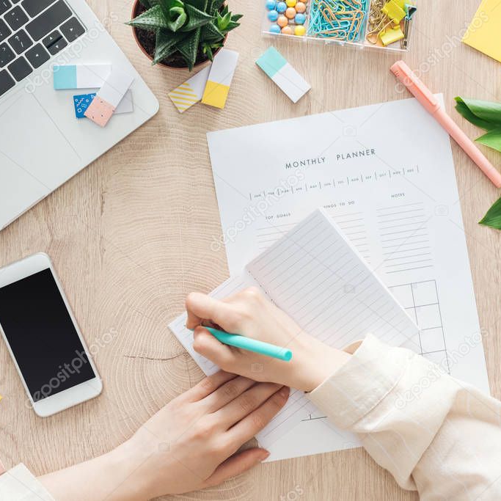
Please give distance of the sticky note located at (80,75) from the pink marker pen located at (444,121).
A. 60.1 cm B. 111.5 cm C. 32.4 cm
C.
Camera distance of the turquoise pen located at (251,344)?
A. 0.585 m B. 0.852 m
A.
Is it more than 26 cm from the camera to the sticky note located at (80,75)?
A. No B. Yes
B.
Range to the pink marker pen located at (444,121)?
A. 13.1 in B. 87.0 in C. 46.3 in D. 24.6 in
D.
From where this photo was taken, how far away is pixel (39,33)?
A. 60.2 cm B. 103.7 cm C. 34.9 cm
A.
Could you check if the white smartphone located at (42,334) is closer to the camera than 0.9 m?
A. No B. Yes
B.
